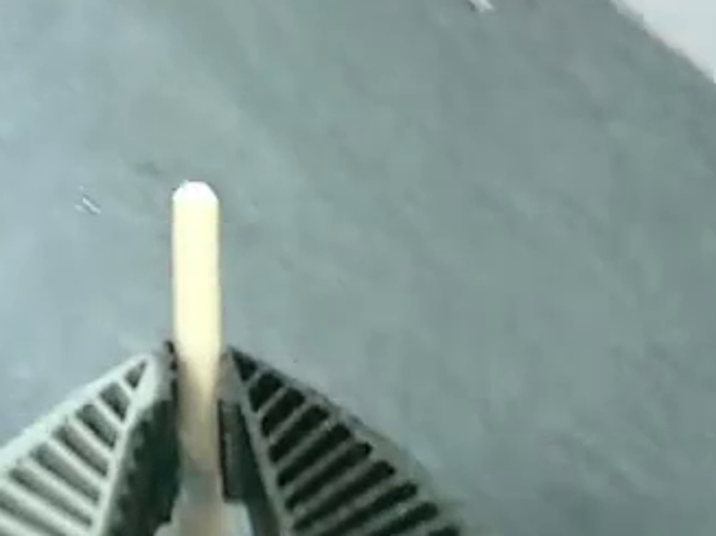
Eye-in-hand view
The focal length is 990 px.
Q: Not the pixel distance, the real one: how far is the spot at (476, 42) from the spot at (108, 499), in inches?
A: The real-world distance between the spot at (476, 42) and the spot at (108, 499) is approximately 13.4 in.
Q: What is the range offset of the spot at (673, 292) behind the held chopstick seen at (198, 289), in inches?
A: From the viewpoint, the spot at (673, 292) is farther than the held chopstick seen at (198, 289) by approximately 9.8 in.
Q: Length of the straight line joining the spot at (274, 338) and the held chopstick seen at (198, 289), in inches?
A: The Euclidean distance from the spot at (274, 338) to the held chopstick seen at (198, 289) measures 8.3 in.
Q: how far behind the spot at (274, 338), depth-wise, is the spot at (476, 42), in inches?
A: Compared with the spot at (274, 338), the spot at (476, 42) is farther from the lens by 2.7 in.
